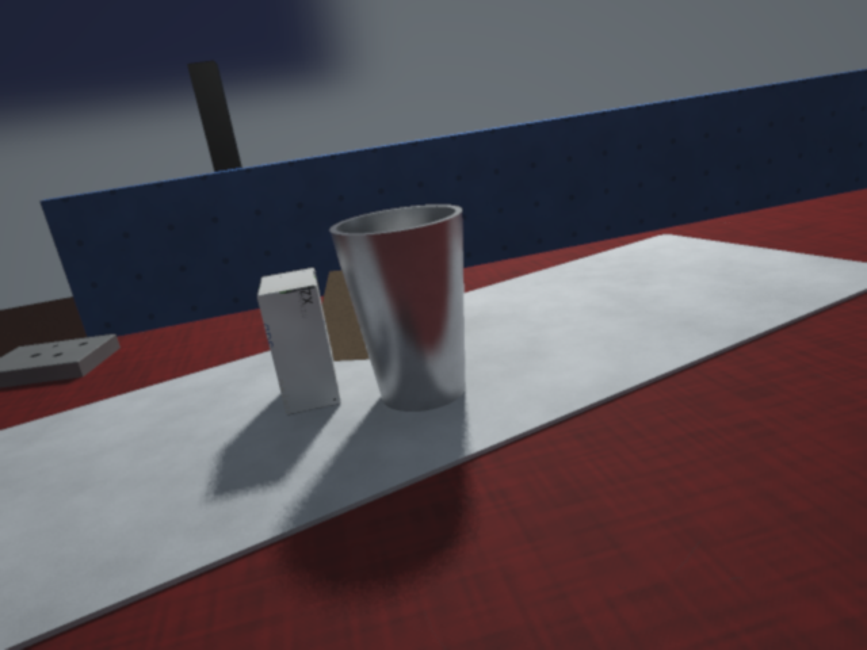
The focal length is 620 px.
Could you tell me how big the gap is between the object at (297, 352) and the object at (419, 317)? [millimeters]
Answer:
approx. 15 mm
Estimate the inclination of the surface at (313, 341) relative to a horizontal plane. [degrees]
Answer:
approx. 90 deg
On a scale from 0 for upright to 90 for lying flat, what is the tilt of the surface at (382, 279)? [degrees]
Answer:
approx. 6 deg
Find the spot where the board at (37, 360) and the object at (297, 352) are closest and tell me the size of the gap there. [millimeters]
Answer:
approx. 178 mm
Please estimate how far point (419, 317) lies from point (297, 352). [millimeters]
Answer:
approx. 72 mm
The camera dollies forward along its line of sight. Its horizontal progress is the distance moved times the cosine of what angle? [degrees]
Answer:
approx. 20 deg
